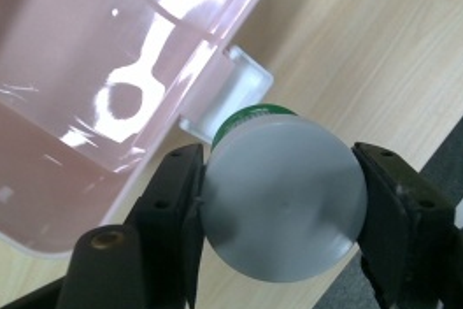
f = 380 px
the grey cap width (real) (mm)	40
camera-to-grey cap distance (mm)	90
